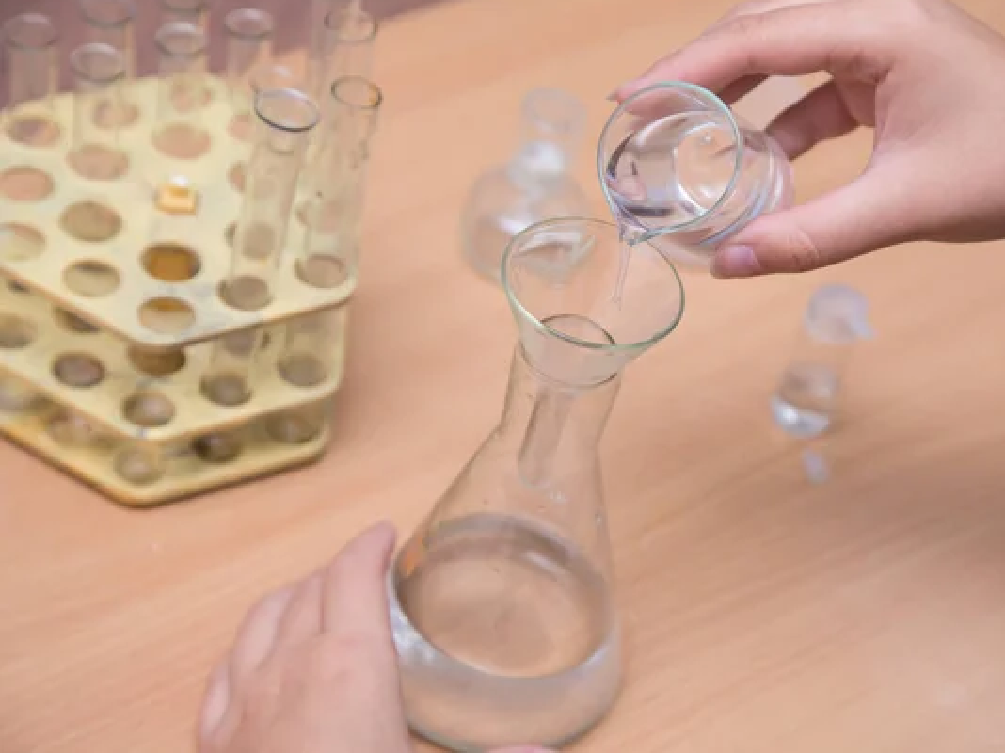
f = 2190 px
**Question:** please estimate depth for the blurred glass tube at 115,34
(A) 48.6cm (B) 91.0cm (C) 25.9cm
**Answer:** (B) 91.0cm

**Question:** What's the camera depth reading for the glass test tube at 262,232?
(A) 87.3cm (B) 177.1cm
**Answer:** (A) 87.3cm

